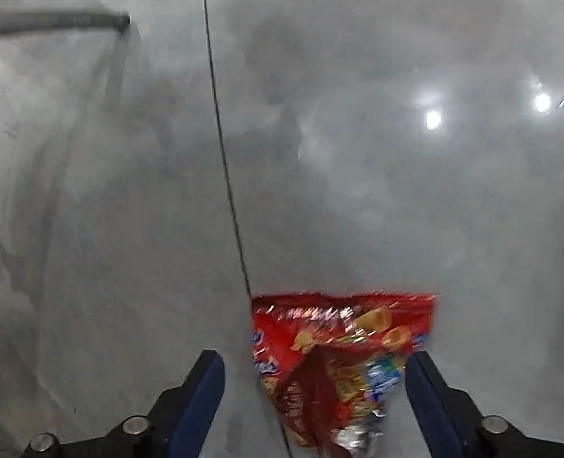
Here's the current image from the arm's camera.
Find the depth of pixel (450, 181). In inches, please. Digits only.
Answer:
6.4
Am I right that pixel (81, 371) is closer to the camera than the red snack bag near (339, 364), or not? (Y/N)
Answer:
N
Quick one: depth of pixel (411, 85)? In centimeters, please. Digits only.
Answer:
17.7
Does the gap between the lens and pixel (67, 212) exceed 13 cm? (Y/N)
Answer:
Y
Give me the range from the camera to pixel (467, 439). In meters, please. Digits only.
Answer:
0.059
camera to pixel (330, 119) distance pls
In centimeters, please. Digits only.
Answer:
18.6
